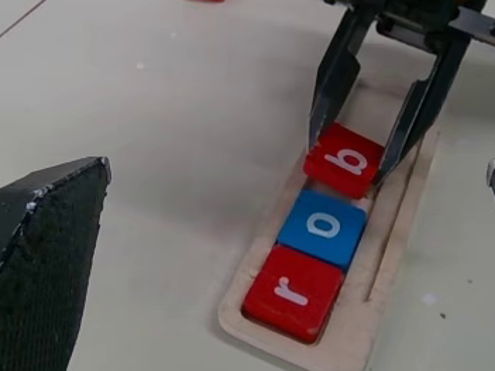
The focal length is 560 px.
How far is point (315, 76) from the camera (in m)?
0.309
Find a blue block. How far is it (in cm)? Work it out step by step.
Location: (323, 226)
Opposite edges: (290, 213), (357, 241)
Size in the image = √((357 - 290)² + (241 - 213)²) = 73 px
Real size ≈ 3.0 cm
Distance from the camera = focal length · real size / size in the image = 560 · 3.0 / 73 = 23.0 cm
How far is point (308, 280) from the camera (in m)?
0.218
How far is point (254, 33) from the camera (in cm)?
33.9
